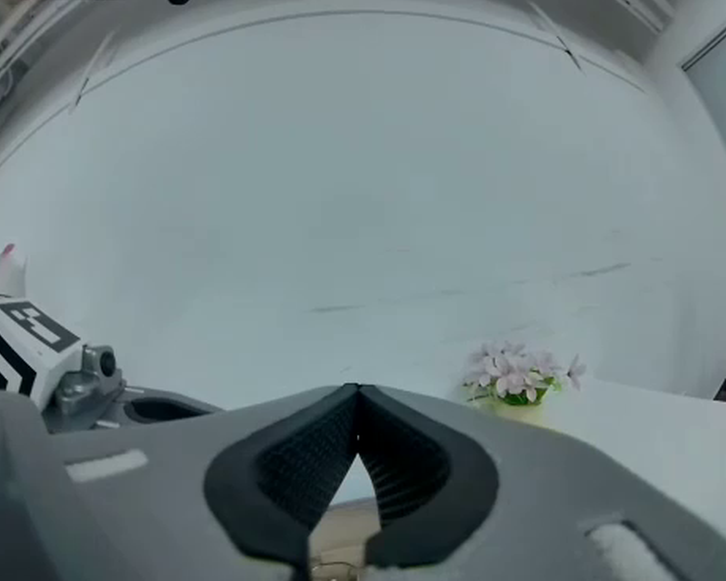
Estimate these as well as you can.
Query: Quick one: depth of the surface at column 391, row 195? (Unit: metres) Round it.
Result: 0.52 metres
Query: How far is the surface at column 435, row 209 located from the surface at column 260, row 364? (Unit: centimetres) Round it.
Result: 52 centimetres
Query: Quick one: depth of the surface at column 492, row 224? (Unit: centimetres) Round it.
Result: 52 centimetres
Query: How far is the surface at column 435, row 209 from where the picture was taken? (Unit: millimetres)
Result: 516 millimetres
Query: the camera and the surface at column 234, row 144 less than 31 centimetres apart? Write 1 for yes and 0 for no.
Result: 0
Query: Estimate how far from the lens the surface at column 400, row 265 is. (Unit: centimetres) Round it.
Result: 51 centimetres
